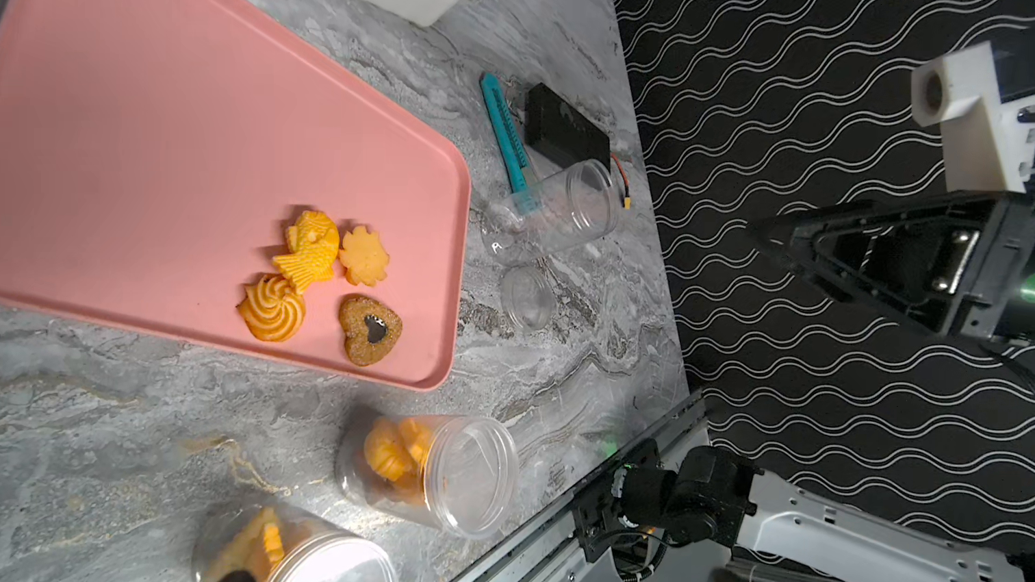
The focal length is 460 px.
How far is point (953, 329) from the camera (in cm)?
23.7
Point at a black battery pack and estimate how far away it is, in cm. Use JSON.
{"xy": [565, 135], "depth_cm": 53.5}
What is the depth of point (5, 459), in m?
0.217
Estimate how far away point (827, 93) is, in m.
0.607
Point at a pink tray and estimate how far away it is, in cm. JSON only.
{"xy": [159, 124], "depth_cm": 27.1}
